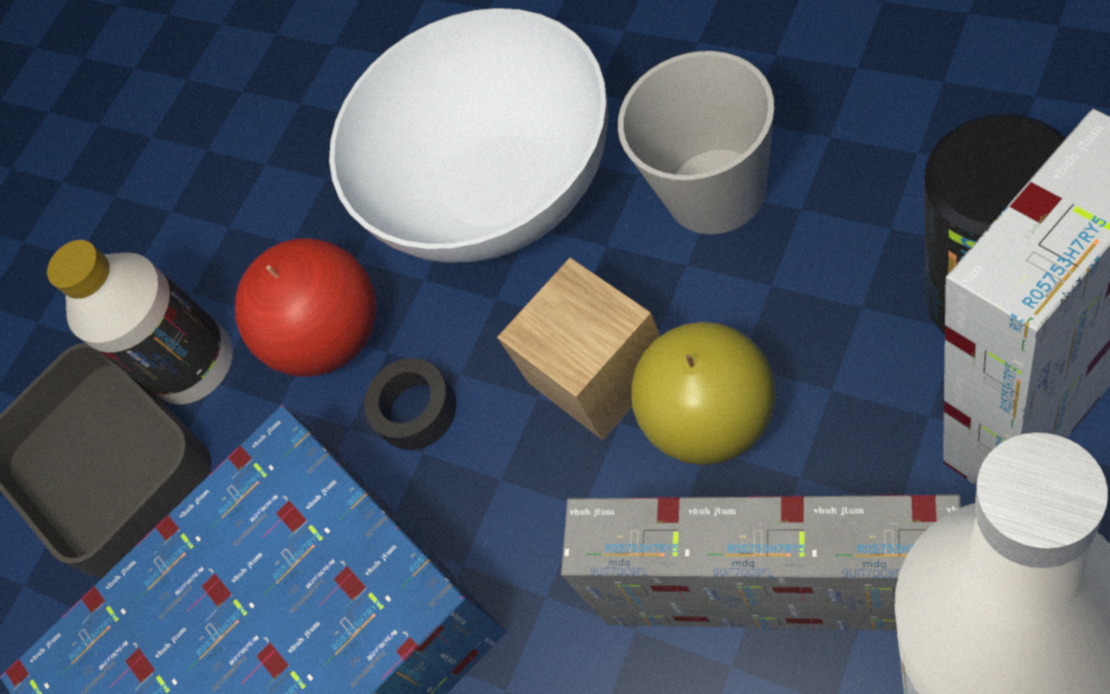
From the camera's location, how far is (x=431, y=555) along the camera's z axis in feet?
2.106

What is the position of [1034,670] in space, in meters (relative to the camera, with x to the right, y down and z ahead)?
(0.143, 0.096, 0.364)

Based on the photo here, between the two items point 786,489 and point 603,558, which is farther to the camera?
point 786,489

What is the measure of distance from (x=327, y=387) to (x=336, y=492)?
4.92 inches

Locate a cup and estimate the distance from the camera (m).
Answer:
(701, 135), 0.725 m

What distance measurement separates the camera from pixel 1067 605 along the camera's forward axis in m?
0.348

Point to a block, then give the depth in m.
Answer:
(581,346), 0.635 m

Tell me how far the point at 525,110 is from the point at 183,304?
244 mm

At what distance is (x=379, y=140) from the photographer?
772mm

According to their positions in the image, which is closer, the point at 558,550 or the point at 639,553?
the point at 639,553

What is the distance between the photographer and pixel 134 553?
64.3 centimetres

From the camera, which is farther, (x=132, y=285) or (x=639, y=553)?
(x=132, y=285)

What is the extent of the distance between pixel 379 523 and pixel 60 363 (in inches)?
11.10

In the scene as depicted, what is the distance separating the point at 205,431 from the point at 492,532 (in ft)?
0.669

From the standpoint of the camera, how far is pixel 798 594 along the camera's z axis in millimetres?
543

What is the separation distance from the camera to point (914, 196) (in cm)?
68.9

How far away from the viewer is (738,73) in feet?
2.215

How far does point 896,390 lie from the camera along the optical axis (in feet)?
2.102

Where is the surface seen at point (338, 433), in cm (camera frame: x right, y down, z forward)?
(-12.8, 5.1, 72.2)
